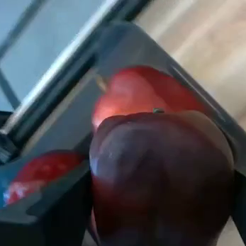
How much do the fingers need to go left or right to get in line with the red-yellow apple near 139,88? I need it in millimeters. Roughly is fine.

9 mm left.

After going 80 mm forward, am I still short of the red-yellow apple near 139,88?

No.

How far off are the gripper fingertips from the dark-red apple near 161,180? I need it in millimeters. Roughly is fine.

Around 27 mm.

